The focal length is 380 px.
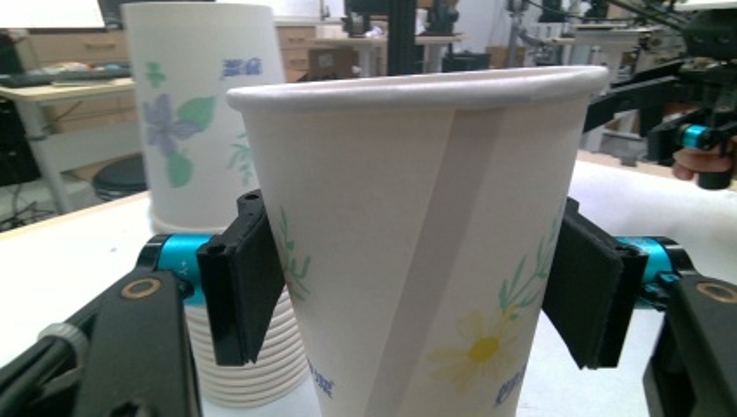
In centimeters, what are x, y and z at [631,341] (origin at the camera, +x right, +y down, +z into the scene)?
(16.0, 8.1, 22.7)

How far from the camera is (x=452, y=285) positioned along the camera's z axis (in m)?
0.062

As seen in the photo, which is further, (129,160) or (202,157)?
(129,160)

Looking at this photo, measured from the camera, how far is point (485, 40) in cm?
400.8

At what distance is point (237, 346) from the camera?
0.250 ft

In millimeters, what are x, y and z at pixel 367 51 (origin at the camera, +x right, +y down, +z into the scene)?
(-7, -931, 2233)

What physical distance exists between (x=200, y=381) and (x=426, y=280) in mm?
175

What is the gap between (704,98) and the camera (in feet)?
0.947

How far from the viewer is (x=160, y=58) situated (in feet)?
0.416

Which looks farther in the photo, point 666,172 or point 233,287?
point 666,172

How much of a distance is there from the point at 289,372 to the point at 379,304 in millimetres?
150

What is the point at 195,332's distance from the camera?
16.9 cm

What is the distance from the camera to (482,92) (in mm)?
49

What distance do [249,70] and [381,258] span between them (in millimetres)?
105

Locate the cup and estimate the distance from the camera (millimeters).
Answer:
(418, 261), 61 millimeters

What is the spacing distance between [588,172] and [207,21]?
498 millimetres

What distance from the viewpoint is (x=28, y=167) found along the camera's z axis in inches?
81.56

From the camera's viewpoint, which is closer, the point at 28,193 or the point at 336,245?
the point at 336,245
